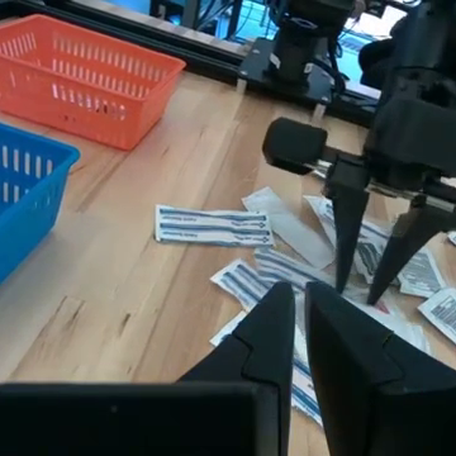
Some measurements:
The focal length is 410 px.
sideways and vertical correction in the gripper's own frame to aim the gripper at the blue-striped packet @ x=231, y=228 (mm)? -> Left: 36 mm, down: 52 mm
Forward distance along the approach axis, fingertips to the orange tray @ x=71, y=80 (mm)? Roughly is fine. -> 247 mm
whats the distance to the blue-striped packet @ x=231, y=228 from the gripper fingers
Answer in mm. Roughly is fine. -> 215 mm
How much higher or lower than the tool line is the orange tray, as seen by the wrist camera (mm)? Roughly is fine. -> Up: 58 mm
